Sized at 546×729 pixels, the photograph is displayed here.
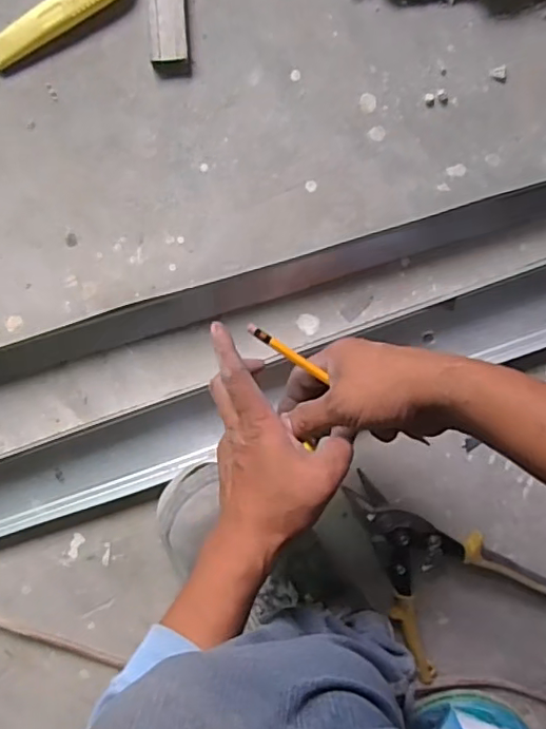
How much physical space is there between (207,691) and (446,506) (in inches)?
17.82

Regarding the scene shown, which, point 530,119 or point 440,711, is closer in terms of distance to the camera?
point 530,119

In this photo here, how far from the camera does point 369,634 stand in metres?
0.501

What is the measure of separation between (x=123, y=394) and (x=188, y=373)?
0.068m

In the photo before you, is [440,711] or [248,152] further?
[440,711]

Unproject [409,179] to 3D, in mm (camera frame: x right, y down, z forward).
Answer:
(123, -168, 572)

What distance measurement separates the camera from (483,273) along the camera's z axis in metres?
0.584

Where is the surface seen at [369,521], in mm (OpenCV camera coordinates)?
(94, 157, 605)

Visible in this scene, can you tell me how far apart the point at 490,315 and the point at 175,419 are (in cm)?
32.2

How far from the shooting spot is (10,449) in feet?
1.918

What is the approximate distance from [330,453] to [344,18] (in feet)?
1.267

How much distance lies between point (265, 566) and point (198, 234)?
30.9cm

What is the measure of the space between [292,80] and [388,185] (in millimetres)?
128

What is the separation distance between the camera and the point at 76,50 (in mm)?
537

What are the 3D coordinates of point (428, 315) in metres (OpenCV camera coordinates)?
(0.147, -0.046, 0.596)

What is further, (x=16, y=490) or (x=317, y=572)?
(x=16, y=490)

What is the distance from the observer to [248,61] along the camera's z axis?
552 millimetres

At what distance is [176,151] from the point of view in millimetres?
553

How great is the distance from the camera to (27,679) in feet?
2.033

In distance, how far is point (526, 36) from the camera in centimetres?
55.7

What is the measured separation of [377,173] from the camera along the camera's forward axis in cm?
56.8
